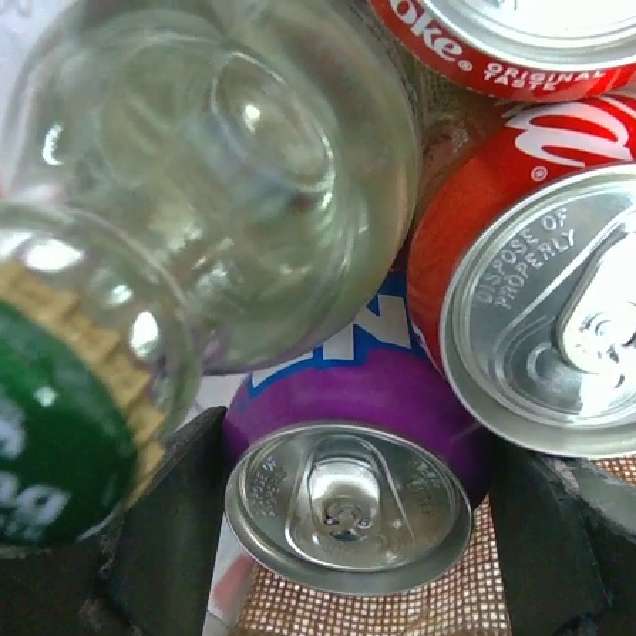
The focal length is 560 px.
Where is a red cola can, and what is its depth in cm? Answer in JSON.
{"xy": [613, 306], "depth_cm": 8.1}
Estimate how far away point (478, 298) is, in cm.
8.3
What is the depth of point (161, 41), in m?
0.077
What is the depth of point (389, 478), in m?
0.112
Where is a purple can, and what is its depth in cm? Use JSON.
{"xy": [336, 406], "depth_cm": 10.5}
